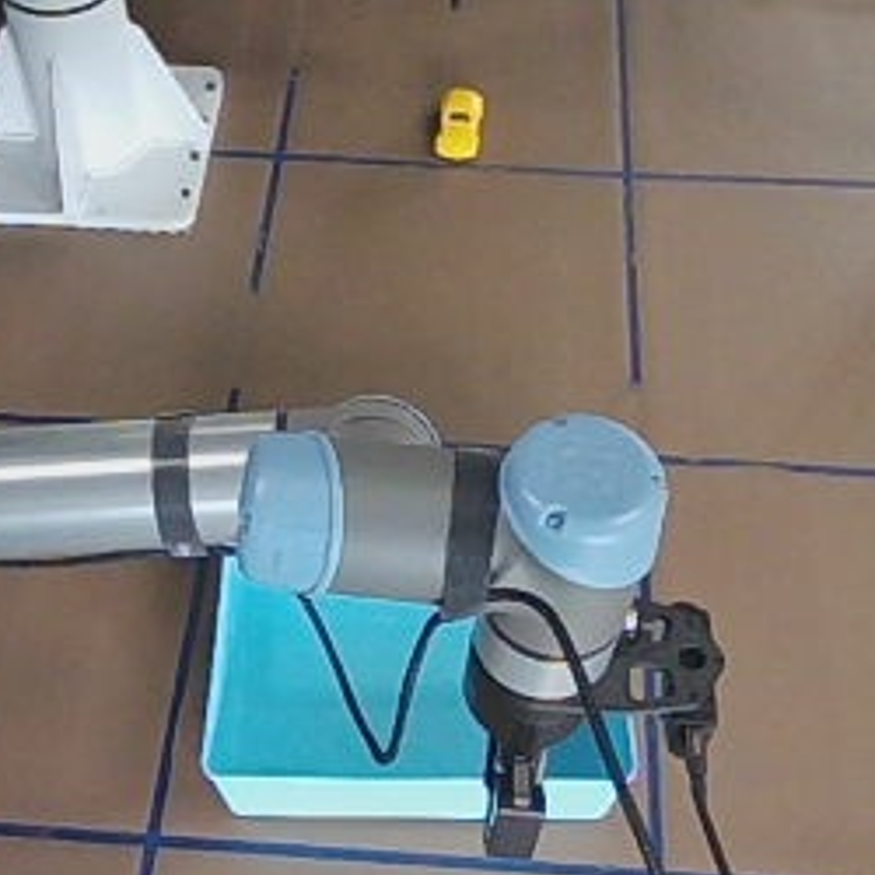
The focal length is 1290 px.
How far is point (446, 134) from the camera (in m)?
1.47
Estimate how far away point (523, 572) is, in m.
0.58
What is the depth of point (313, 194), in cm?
144.8
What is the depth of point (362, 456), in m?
0.59
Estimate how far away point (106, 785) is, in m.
1.05
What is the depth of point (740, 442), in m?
1.25
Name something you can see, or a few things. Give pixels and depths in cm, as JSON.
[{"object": "yellow beetle toy car", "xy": [460, 127], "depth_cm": 147.0}, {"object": "turquoise plastic bin", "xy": [320, 708], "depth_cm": 107.3}]
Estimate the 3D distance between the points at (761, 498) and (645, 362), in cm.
18.9
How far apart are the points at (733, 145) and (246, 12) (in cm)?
63.0
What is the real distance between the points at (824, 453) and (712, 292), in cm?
22.7
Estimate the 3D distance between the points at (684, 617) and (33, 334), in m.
0.84
